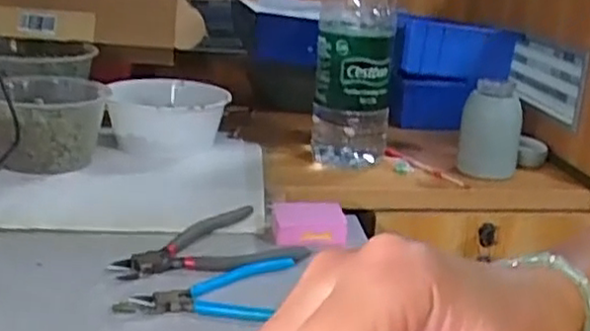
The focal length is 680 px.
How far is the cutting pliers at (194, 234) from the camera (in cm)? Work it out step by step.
Edges: (117, 278), (312, 250)
Physical span across the view ≈ 18.7 cm
Span in pixels = √((312 - 117)² + (278 - 250)²) = 197 px
Distance = focal length × physical span / span in pixels = 680 × 18.7 / 197 = 64.5 cm
